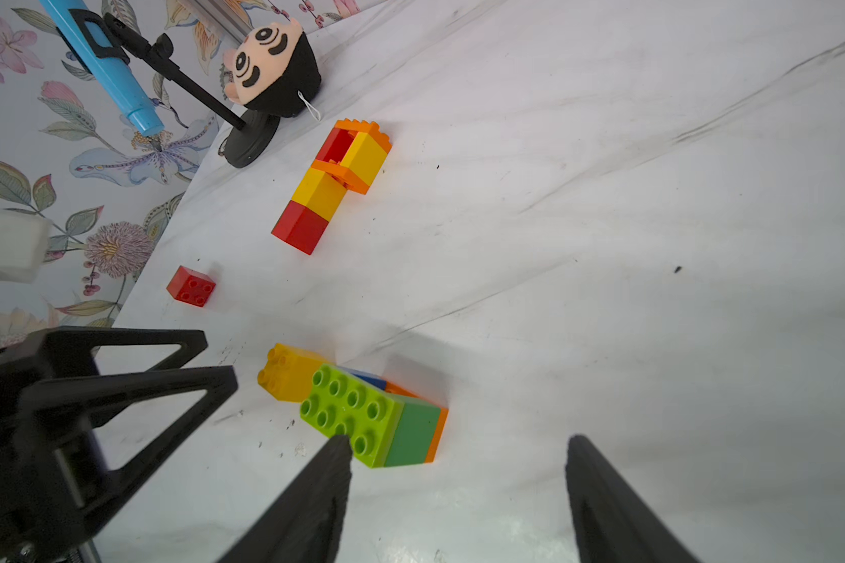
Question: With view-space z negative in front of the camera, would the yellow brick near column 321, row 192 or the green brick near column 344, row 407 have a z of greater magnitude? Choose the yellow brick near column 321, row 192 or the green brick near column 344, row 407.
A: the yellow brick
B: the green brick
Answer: A

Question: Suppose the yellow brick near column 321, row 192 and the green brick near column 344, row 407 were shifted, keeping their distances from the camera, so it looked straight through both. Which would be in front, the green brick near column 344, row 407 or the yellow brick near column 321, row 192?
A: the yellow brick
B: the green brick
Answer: B

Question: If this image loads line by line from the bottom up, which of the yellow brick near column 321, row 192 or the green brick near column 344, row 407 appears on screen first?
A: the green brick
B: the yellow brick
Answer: A

